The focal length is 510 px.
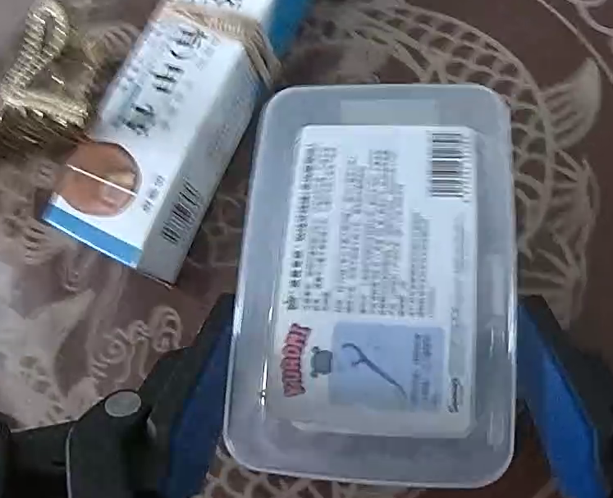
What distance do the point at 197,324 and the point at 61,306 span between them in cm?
5.4

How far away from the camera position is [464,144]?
0.11m

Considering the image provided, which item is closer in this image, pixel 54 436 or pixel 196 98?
pixel 54 436

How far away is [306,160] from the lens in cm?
11.4

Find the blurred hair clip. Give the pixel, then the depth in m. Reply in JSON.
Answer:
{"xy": [38, 96], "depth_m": 0.147}

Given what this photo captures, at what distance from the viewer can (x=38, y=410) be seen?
0.15 meters

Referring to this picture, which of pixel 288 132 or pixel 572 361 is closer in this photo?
pixel 572 361

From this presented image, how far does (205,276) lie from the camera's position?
0.15 meters

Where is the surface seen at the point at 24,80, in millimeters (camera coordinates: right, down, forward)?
(-102, -54, 152)

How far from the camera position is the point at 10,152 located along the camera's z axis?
0.19 metres

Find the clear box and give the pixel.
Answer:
(375, 276)

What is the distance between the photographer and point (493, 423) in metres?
0.09

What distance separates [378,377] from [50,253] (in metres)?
0.13

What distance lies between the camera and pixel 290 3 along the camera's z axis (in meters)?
0.15

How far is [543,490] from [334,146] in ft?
0.34

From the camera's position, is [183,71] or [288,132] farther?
[183,71]

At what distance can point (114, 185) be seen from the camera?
0.14 meters

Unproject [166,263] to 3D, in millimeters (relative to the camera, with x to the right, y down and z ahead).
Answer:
(-41, 5, 143)

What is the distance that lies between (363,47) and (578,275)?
10.1 centimetres
